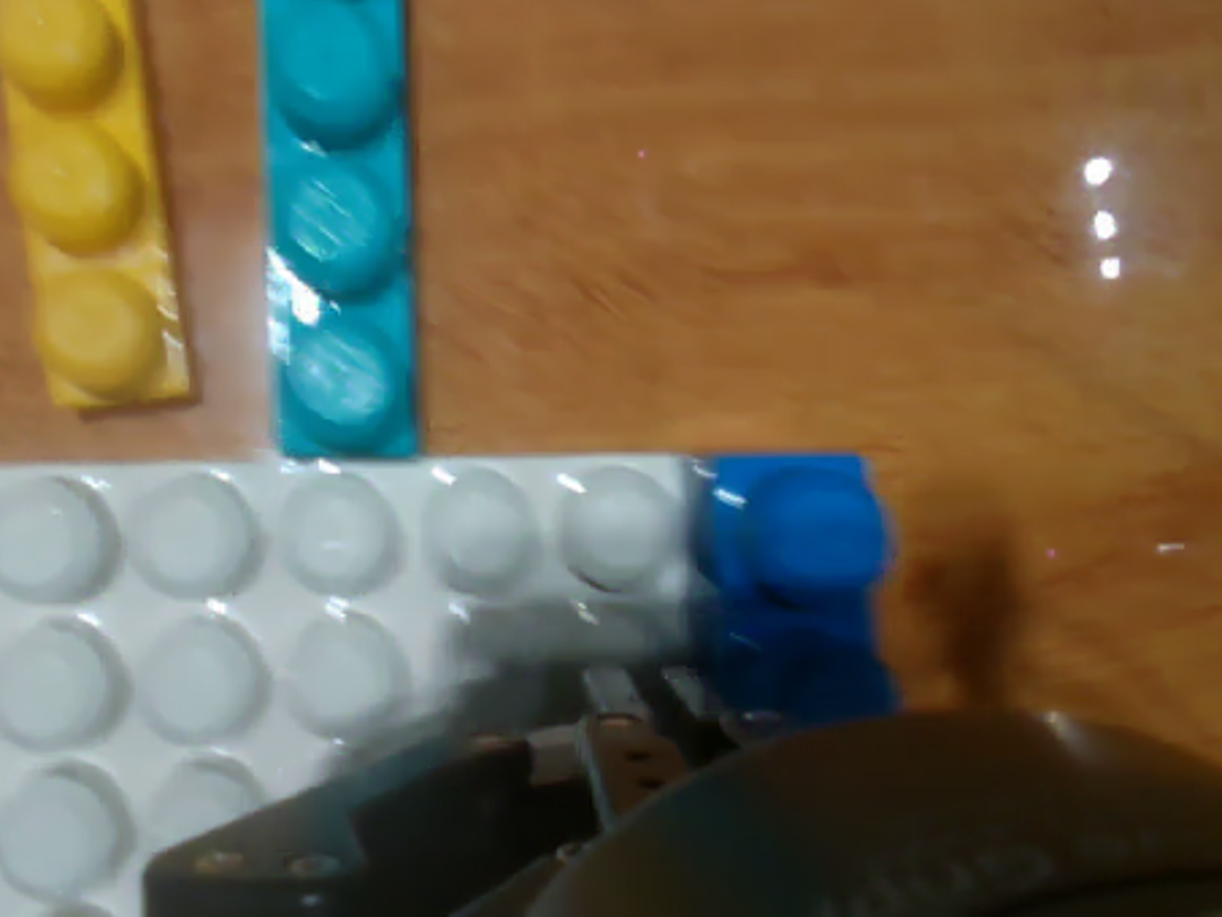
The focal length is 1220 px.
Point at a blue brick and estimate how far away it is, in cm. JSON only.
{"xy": [790, 523], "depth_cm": 23.4}
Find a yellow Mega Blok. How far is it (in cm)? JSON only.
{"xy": [63, 14], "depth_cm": 26.7}
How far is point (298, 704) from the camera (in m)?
0.274
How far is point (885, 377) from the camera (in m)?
0.311
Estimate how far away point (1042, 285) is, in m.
0.313
